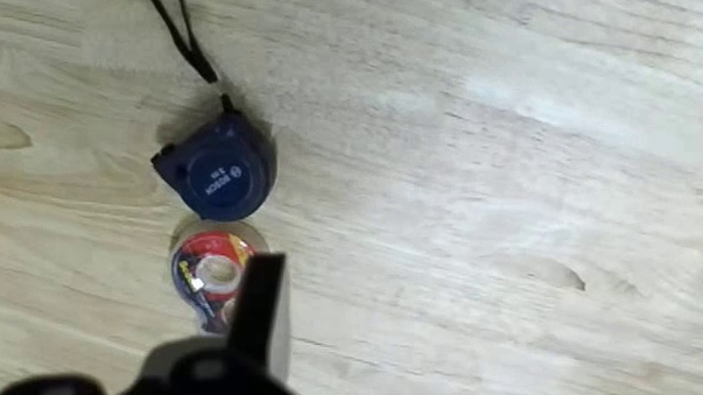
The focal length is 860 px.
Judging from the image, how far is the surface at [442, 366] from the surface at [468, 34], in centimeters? Straight line: 23.6 cm.
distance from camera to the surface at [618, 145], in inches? I'd say 20.5 in.
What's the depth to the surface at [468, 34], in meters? Maybe 0.500 m.
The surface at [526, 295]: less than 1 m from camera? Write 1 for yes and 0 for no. 1
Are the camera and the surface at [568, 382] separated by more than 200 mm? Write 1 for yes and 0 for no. 1
